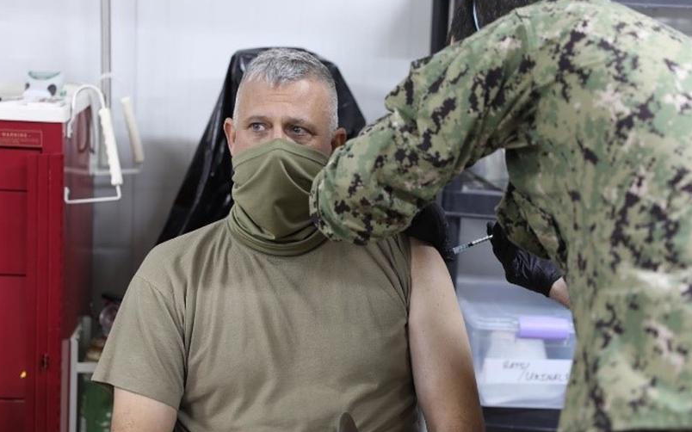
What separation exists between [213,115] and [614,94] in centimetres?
180

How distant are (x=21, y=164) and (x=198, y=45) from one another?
782mm

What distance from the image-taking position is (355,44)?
317cm

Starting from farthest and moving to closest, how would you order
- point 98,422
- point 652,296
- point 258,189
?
point 98,422, point 258,189, point 652,296

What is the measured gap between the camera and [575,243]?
4.02 feet

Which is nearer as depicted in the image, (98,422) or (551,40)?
(551,40)

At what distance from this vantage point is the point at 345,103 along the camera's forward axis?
285 centimetres

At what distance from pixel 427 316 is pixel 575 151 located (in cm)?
78

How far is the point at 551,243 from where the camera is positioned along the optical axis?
4.33 ft

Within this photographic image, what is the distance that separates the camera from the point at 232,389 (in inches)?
73.0

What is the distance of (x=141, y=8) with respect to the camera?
10.2 feet

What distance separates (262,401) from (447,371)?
33 centimetres

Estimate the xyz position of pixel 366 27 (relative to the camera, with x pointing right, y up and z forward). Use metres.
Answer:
(0.06, 0.56, 3.16)

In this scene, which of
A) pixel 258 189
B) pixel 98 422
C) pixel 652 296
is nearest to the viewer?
pixel 652 296

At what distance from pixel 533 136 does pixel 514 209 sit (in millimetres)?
169

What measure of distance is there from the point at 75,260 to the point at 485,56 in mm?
1810

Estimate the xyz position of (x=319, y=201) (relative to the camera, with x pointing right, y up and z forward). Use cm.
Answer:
(-3, 2, 139)

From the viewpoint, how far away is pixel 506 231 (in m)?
1.44

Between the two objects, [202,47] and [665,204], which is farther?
[202,47]

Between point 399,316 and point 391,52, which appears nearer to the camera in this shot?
point 399,316

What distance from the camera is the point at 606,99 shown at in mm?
1160

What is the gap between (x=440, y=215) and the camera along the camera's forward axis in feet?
6.59

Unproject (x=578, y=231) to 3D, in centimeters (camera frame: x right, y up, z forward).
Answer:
(26, -2, 121)
